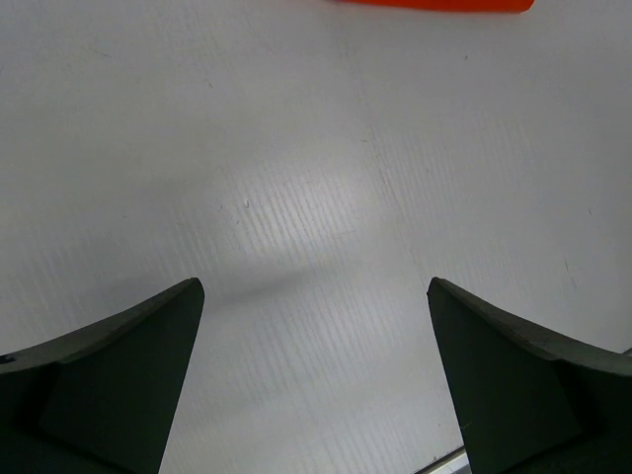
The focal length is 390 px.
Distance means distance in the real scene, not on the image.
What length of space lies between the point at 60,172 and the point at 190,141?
67 millimetres

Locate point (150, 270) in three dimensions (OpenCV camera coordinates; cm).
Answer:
(-9.2, 1.5, 21.1)

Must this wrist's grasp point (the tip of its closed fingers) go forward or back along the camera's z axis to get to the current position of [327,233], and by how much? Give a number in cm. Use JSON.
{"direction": "forward", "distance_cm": 8.9}

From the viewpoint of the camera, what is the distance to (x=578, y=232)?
294mm

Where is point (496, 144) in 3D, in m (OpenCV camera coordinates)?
(0.125, -0.069, 0.271)

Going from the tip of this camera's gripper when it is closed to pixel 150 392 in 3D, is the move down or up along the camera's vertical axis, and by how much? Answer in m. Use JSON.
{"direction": "down", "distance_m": 0.024}

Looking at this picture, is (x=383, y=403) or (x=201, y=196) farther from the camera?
(x=383, y=403)

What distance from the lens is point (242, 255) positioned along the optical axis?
22.5 centimetres

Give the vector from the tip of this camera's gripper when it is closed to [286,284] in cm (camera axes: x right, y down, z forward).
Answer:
(-1.7, 0.8, 8.3)

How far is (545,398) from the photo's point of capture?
7.4 cm

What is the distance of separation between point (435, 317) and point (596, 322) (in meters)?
0.24

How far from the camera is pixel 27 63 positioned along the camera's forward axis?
0.19 meters

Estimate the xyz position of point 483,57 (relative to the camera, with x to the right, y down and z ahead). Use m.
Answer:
(0.115, -0.129, 0.267)

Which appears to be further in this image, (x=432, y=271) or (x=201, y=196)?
(x=432, y=271)

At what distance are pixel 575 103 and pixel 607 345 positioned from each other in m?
0.19

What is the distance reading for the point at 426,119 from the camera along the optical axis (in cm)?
25.6

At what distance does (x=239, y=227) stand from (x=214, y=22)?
0.384ft

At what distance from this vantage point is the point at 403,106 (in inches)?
9.88

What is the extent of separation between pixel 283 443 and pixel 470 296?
169mm

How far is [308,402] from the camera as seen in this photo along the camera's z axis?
0.24 metres

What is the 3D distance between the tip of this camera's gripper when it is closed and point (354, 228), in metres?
0.10

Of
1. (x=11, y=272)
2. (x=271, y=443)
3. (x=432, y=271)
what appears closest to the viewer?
(x=11, y=272)

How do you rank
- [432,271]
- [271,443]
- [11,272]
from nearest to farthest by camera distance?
[11,272], [271,443], [432,271]

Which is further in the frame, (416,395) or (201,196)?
(416,395)

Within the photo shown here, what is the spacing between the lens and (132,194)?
0.683 ft

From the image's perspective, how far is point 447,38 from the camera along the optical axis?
259 millimetres

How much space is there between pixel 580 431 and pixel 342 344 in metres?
0.18
